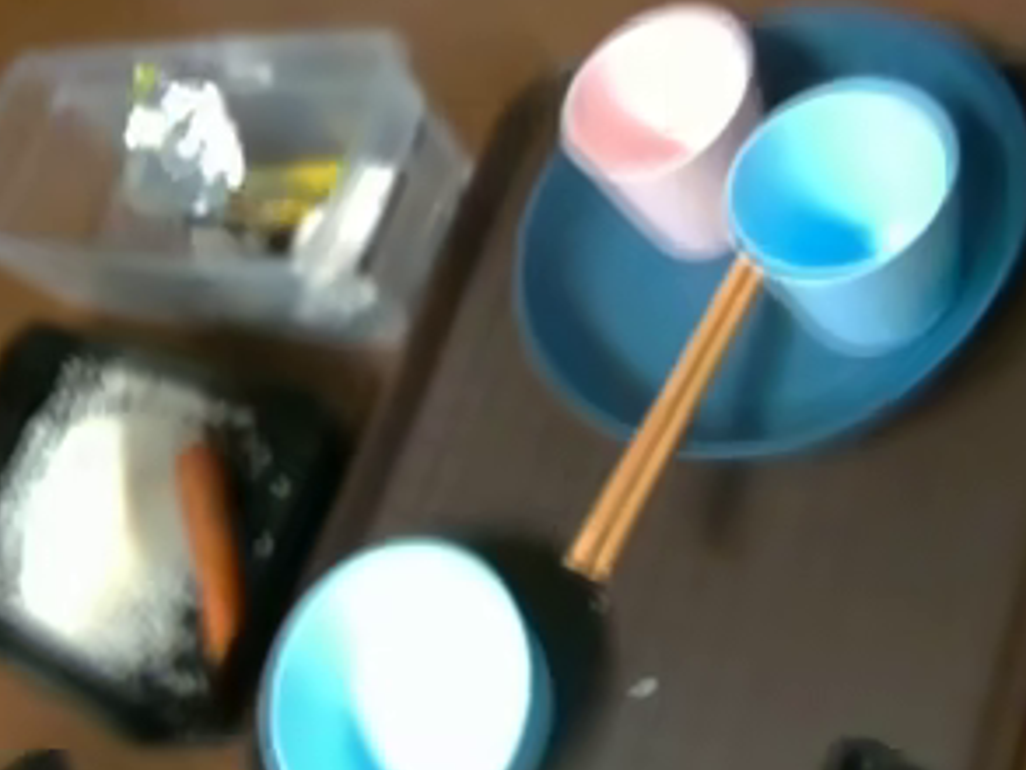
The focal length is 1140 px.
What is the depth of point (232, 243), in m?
0.63
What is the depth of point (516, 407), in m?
0.53
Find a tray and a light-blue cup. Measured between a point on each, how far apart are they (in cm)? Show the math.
Tray: at (842, 579), depth ≈ 42.4 cm
Light-blue cup: at (849, 162), depth ≈ 41.4 cm
Gap across the image ≈ 15.3 cm
Depth gap = 42.4 - 41.4 = 1.0 cm
Straight-line distance = sqrt(gap across the image^2 + depth gap^2) = sqrt(15.3^2 + 1.0^2) = 15.3 cm
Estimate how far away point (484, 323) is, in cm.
55.9
